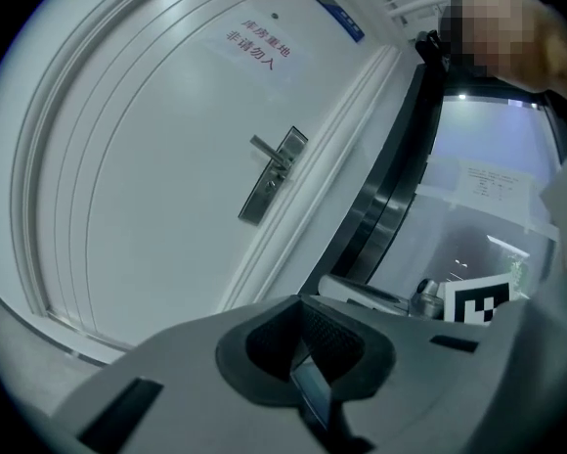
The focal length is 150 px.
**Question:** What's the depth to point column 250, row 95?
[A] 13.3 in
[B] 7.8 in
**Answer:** [A]

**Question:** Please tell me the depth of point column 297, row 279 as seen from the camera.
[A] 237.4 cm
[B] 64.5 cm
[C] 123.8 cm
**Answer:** [B]

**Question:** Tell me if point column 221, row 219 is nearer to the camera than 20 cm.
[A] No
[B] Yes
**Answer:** [A]

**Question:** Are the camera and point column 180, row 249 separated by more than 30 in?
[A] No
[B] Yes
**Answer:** [A]

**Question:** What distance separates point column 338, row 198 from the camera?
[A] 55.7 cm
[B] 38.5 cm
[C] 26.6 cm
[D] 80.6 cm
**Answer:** [A]

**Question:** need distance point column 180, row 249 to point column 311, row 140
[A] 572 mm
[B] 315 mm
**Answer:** [A]

